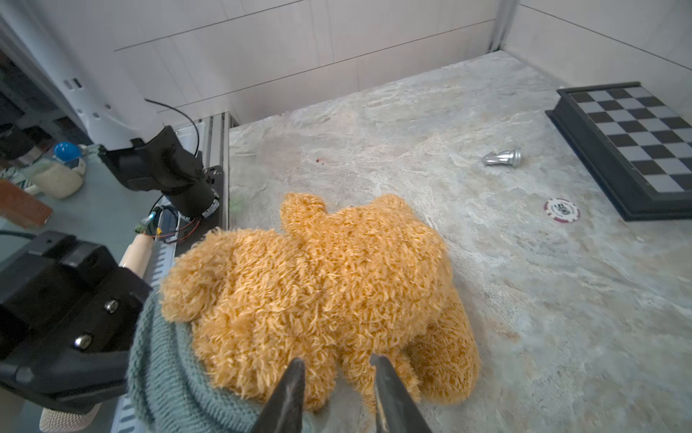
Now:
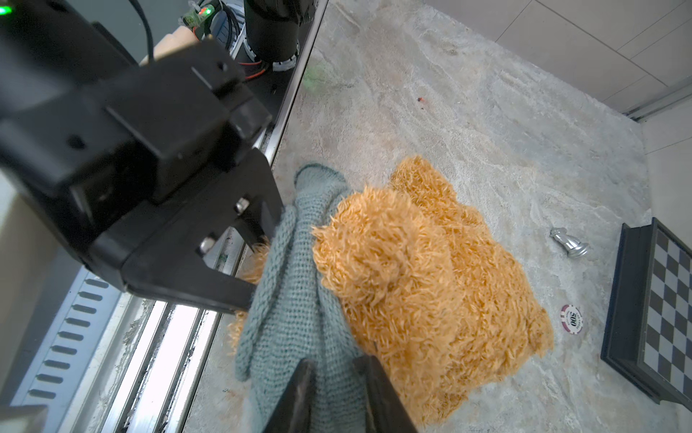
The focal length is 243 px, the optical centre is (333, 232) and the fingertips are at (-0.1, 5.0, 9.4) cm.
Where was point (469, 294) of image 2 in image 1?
[325, 258]
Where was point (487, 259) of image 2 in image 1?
[342, 223]
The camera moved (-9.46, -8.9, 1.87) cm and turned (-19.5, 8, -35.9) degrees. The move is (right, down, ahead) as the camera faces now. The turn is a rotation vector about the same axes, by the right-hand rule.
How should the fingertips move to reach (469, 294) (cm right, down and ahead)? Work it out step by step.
In image 1: (325, 258)
Lens distortion: small
With the camera's turn undone = (325, 258) rotated by (19.5, -8, 35.9) degrees = (304, 158)
Parallax in x = 304 − 469 = -165 px
Pixels from centre = 304 − 333 = -29 px
Depth = (focal length × move right − pixels from centre × move ahead) / parallax = (243 × (-9.46) − (-29) × 1.87) / (-165) = (-2298.78 − (-54.23)) / (-165) = -2244.55 / (-165) = 13.6 cm
Right of the camera ≈ 7.6 cm
Down from the camera ≈ 3.2 cm
From the fingertips = (right, down, depth) − fingertips = (7.6, 3.2, 13.6) − (-0.1, 5.0, 9.4) = (7.7, -1.8, 4.2) cm
Between the fingers? no
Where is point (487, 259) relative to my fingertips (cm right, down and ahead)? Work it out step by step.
In image 1: (342, 223)
Lens distortion: small
With the camera's turn undone = (342, 223) rotated by (19.5, -8, 35.9) degrees = (340, 138)
Parallax in x = 340 − 487 = -147 px
Pixels from centre = 340 − 333 = 7 px
Depth = (focal length × move right − pixels from centre × move ahead) / parallax = (243 × (-9.46) − 7 × 1.87) / (-147) = (-2298.78 − 13.09) / (-147) = -2311.87 / (-147) = 15.7 cm
Right of the camera ≈ 10.0 cm
Down from the camera ≈ 1.6 cm
From the fingertips = (right, down, depth) − fingertips = (10.0, 1.6, 15.7) − (-0.1, 5.0, 9.4) = (10.1, -3.4, 6.3) cm
Between the fingers? no
